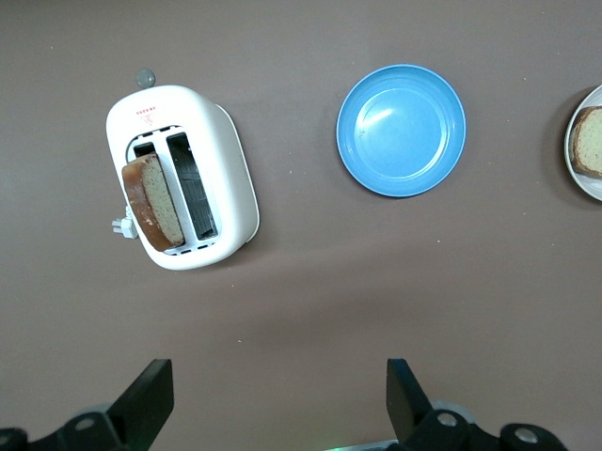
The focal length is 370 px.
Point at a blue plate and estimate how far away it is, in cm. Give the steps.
Position in the image: (402, 119)
Edge pixels: (401, 65), (401, 196)
Apparent span = 196 - 65 = 131 px
Physical span ≈ 19.9 cm
Distance from the camera = focal length · physical span / apparent span = 370 · 19.9 / 131 = 56.2 cm
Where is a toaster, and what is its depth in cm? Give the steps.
Position in the image: (167, 121)
Edge pixels: (163, 85), (194, 267)
Apparent span = √((194 - 163)² + (267 - 85)²) = 185 px
Physical span ≈ 21.8 cm
Distance from the camera = focal length · physical span / apparent span = 370 · 21.8 / 185 = 43.6 cm
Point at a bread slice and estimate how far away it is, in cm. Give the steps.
Position in the image: (145, 183)
Edge pixels: (137, 159), (166, 249)
Apparent span = √((166 - 137)² + (249 - 159)²) = 95 px
Physical span ≈ 10.1 cm
Distance from the camera = focal length · physical span / apparent span = 370 · 10.1 / 95 = 39.3 cm
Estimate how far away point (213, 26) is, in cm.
55.9
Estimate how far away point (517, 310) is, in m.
0.620
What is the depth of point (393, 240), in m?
0.605
